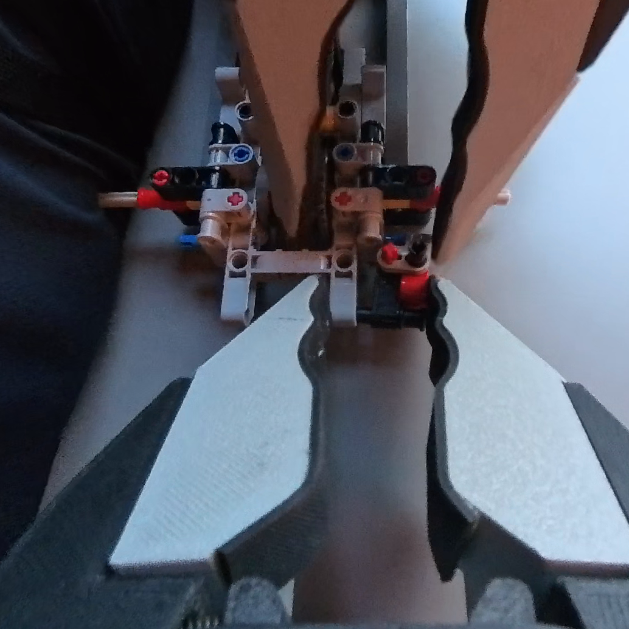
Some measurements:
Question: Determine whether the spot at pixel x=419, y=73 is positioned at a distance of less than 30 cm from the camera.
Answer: Yep

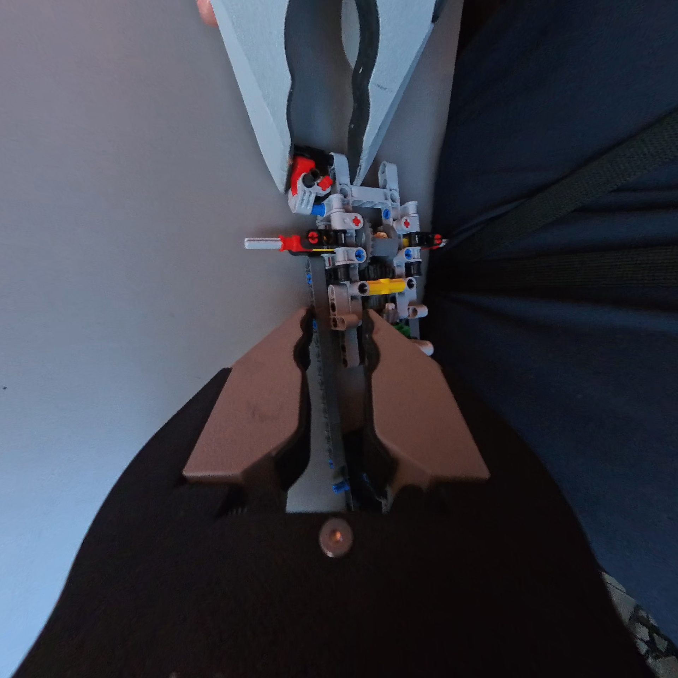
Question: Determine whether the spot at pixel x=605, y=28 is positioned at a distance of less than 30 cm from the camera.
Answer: Yep

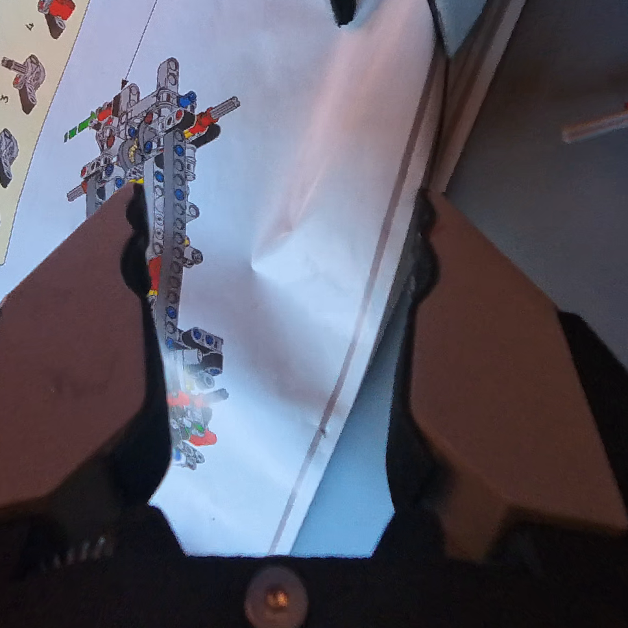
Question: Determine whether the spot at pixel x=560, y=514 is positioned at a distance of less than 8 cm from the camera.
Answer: Yep

